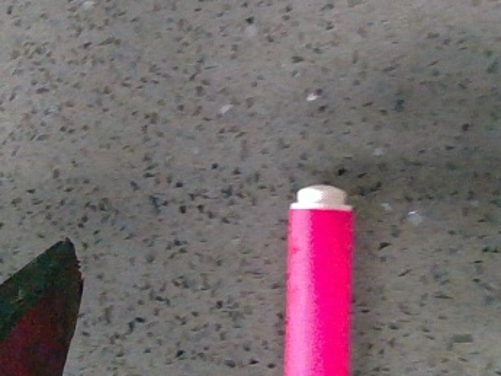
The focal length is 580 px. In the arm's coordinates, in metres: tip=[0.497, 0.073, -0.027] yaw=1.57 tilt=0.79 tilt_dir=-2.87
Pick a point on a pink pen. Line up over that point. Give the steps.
Pink pen: pixel (318, 321)
Spot straight below the gripper: (333, 263)
Offset right in the image ≈ -0.004 m
Offset up in the image ≈ -0.013 m
Image right, in the arm's axes = (cos(yaw), sin(yaw)) = (cos(1.57), sin(1.57)) = (0.001, 1.000)
Image up, in the arm's axes = (-sin(yaw), cos(yaw)) = (-1.000, 0.001)
Move = offset right · image right + offset up · image up = -0.004 · (0.001, 1.000) + (-0.013) · (-1.000, 0.001) = (0.013, -0.004) m
Target = tip + move = (0.497, 0.073) + (0.013, -0.004) = (0.510, 0.069) m
Distance to move = √(0.013² + (-0.004)²) = 0.014 m
Lined up before moving (within 0.02 m)? 0.014 < 0.02, so yes
